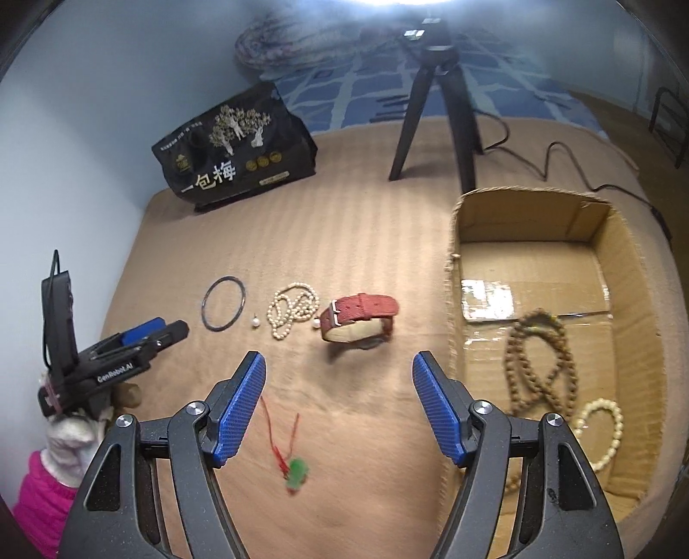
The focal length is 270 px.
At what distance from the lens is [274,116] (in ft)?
0.912

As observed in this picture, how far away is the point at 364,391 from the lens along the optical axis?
8.04 inches

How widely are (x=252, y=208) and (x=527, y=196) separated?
34.3 cm

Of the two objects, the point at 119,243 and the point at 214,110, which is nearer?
the point at 214,110

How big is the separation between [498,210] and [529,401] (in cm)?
15.4

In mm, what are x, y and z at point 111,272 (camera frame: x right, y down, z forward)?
(-512, -29, 434)

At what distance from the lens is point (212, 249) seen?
0.354 m

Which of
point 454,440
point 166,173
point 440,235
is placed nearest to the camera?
point 454,440

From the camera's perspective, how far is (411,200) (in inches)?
10.92

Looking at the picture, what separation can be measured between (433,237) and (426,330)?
0.312 ft

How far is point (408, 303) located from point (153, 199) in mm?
634

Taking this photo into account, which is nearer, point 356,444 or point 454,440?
point 454,440

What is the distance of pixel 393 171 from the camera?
0.295 metres

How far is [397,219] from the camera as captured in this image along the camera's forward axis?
10.67 inches

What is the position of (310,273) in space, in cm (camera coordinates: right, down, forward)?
(-3.0, -1.3, 27.5)

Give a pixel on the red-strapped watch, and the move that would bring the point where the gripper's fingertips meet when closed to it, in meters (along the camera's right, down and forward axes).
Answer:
(360,317), offset (0.013, -0.015, 0.051)

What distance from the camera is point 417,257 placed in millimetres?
243

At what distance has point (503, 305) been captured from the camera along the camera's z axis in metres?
0.187

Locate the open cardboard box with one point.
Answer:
(625, 241)
